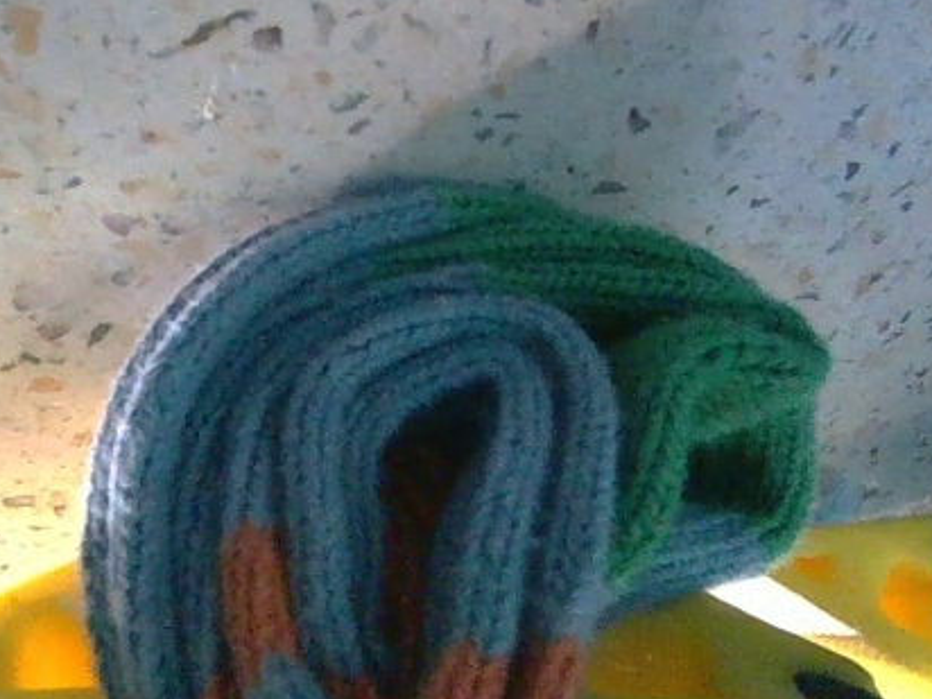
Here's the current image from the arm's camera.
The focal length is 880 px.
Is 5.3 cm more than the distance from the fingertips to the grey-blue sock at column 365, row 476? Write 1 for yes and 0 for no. 1
